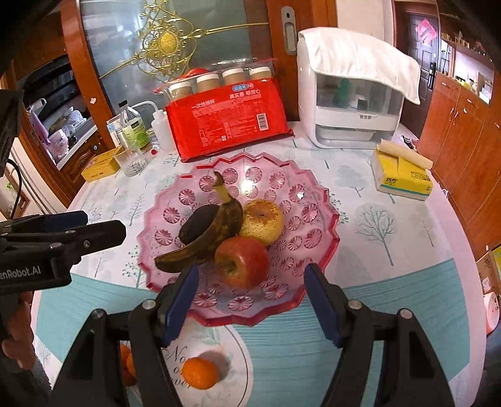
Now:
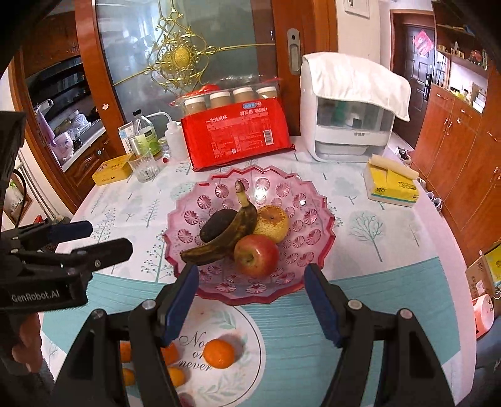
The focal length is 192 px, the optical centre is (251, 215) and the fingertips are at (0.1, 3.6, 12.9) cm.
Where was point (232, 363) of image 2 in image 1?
[215, 383]
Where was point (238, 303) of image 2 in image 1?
[216, 323]
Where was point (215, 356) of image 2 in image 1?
[196, 375]
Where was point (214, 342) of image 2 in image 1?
[194, 360]
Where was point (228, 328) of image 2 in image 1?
[212, 344]
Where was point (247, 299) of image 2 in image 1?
[226, 319]
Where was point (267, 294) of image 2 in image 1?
[251, 314]
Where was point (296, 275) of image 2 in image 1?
[290, 286]
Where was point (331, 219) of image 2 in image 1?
[334, 216]
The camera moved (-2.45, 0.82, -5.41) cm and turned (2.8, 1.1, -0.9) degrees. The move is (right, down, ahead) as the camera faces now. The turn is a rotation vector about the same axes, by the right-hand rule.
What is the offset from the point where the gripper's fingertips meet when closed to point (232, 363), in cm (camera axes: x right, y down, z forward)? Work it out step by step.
Match in image 1: (215, 383)
Lens distortion: too large to triangulate
Depth by eye ≈ 19.8 cm
Right of the camera ≈ -2.5 cm
Down from the camera ≈ 19.7 cm
From the fingertips = (right, down, depth) - fingertips = (-2.5, 19.7, 19.8) - (0.1, 3.6, 12.9) = (-2.6, 16.1, 6.9) cm
Between the fingers? no
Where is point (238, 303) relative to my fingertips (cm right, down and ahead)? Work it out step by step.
Match in image 1: (216, 323)
Lens distortion: too large to triangulate
Depth by eye ≈ 21.3 cm
Right of the camera ≈ -1.5 cm
Down from the camera ≈ 10.5 cm
From the fingertips = (right, down, depth) - fingertips = (-1.5, 10.5, 21.3) - (0.1, 3.6, 12.9) = (-1.6, 6.9, 8.4) cm
Between the fingers? no
